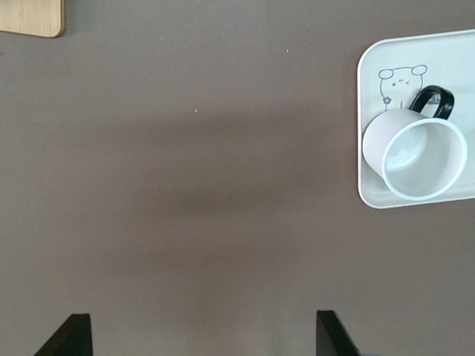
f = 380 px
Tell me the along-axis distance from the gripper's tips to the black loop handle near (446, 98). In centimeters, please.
To be level with the black loop handle near (446, 98), the gripper must still advance 25.4 cm.

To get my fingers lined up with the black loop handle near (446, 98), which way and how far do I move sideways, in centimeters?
With respect to the gripper tips, the lateral displacement of the black loop handle near (446, 98) is 24.3 cm right.

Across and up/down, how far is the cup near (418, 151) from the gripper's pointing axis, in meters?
In the tool frame, pointing the fingers straight at the cup near (418, 151) calls for a shift of 0.258 m right and 0.065 m up.

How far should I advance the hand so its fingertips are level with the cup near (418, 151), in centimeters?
The cup near (418, 151) lies ahead of the gripper tips, along the gripper axis, by 34.4 cm.

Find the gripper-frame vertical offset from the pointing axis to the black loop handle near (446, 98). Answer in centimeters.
The up/down offset of the black loop handle near (446, 98) from the tool axis, in the gripper's own frame, is 12.4 cm up.

